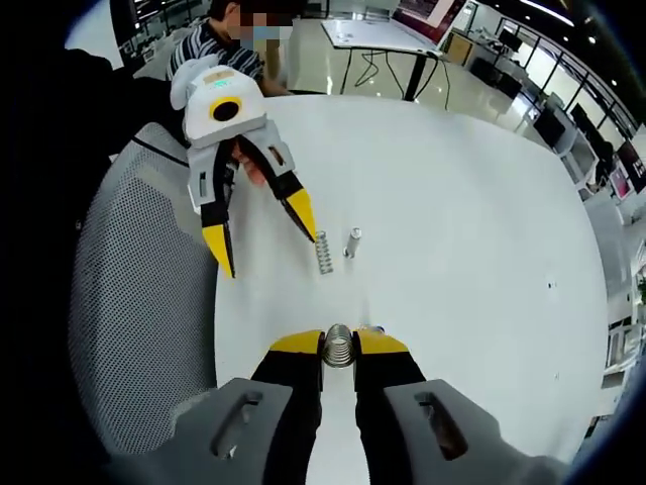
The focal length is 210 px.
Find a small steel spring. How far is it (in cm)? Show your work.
Location: (324, 258)
Edge pixels: (318, 231), (327, 273)
Apparent size = √((327 - 318)² + (273 - 231)²) = 43 px
Actual size ≈ 5.4 cm
Distance from the camera = focal length · actual size / apparent size = 210 · 5.4 / 43 = 26.4 cm
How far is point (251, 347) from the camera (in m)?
0.215
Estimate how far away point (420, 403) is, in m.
0.048
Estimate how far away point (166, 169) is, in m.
0.197
